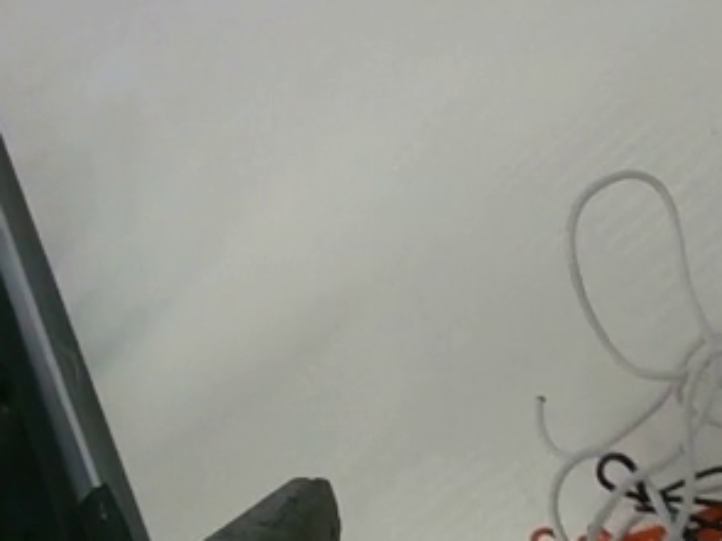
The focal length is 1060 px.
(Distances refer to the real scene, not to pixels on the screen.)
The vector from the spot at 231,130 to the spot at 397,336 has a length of 11.0 cm.
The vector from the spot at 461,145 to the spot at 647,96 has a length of 5.9 cm.
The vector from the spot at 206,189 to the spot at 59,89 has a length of 10.4 cm.
